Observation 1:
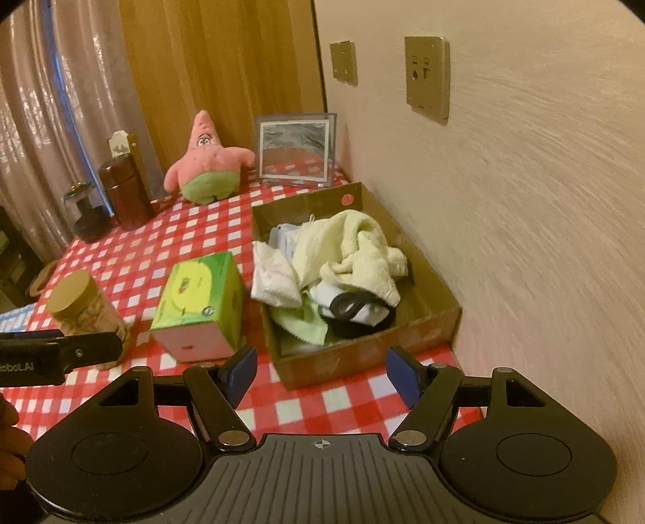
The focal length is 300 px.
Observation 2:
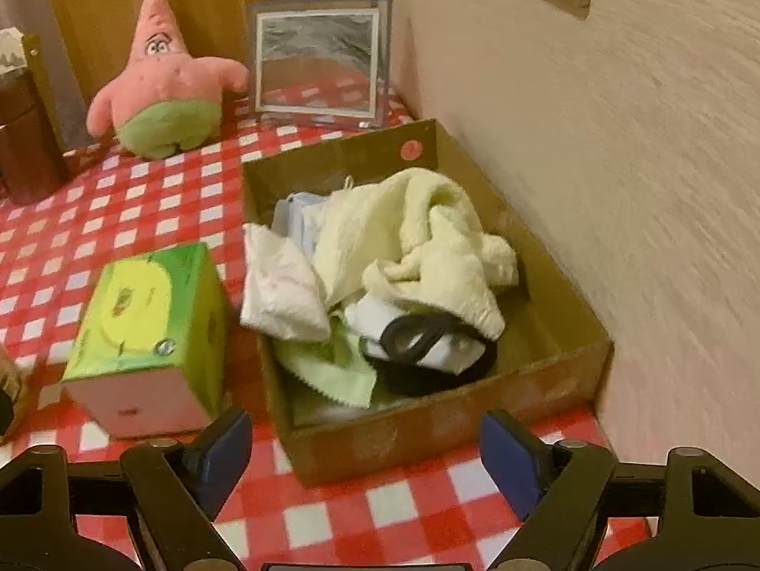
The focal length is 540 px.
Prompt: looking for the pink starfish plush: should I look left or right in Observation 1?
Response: left

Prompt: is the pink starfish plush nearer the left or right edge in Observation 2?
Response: left

